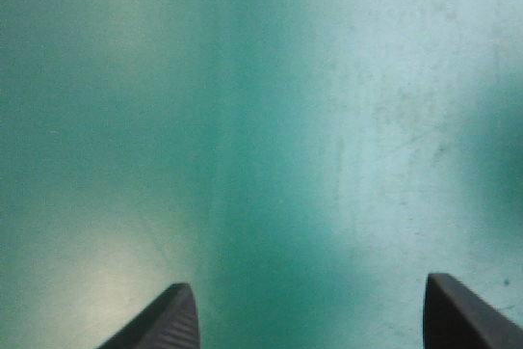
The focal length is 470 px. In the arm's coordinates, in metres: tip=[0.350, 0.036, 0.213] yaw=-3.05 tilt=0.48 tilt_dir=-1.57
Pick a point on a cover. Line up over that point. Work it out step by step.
Cover: pixel (318, 125)
Going straight down, the gripper lands at: (296, 275)
Gap right in the picture: about 0.015 m
Gap up in the picture: about 0.083 m
Picture right, in the arm's axes = (cos(yaw), sin(yaw)) = (cos(-3.05), sin(-3.05)) = (-0.996, -0.091)
Picture up, in the arm's axes = (-sin(yaw), cos(yaw)) = (0.091, -0.996)
Move = gap right * picture right + gap up * picture up = 0.015 * (-0.996, -0.091) + 0.083 * (0.091, -0.996) = (-0.007, -0.084) m
Goal = tip + move = (0.350, 0.036) + (-0.007, -0.084) = (0.343, -0.048) m
Distance to move = sqrt((-0.007)^2 + (-0.084)^2) = 0.084 m
Lined up before the move (within 0.02 m)? 0.084 >= 0.02, so no
